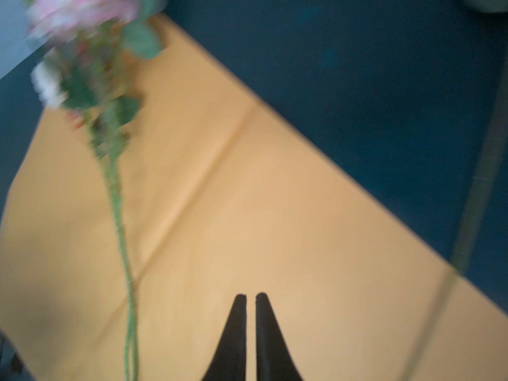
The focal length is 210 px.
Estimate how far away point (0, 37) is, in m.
0.333
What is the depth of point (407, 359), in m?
0.171
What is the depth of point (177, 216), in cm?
25.2
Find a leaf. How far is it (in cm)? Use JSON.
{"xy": [140, 37], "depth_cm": 22.2}
